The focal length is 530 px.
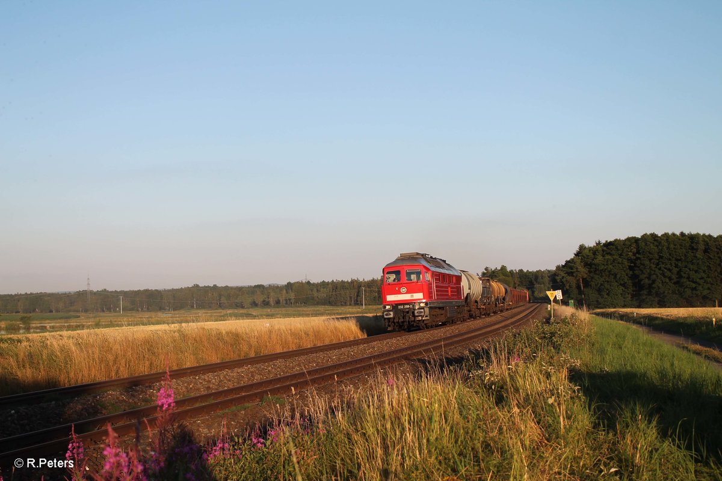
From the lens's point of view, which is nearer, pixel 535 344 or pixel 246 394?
pixel 246 394

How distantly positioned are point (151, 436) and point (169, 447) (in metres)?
0.19

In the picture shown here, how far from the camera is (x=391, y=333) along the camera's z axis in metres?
26.5

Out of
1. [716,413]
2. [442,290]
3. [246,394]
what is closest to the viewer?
[716,413]

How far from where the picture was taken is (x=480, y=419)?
5750mm

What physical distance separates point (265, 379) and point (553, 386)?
8.11 metres

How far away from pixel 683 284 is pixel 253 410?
284 ft

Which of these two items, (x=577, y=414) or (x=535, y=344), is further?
(x=535, y=344)

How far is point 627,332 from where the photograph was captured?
20219mm

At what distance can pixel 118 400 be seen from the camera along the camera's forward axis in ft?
36.9

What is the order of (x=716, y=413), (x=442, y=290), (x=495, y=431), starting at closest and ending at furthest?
(x=495, y=431) → (x=716, y=413) → (x=442, y=290)

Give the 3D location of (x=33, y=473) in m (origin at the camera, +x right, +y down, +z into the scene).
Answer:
(-4.05, 2.88, 6.50)

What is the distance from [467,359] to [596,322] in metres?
14.1

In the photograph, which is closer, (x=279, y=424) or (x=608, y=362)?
(x=279, y=424)

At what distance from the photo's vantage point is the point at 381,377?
36.5 ft

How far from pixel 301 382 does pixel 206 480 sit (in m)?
8.01

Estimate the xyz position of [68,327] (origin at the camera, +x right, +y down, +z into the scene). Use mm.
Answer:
(-27767, 8321, 50000)

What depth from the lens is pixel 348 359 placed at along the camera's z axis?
17.0 m

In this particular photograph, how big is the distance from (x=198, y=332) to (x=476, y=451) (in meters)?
17.9

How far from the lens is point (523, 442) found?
201 inches

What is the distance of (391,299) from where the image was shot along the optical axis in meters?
27.4

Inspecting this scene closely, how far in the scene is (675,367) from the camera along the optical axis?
10.5 metres

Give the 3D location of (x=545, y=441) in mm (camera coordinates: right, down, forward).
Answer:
(1879, 2044, 5359)
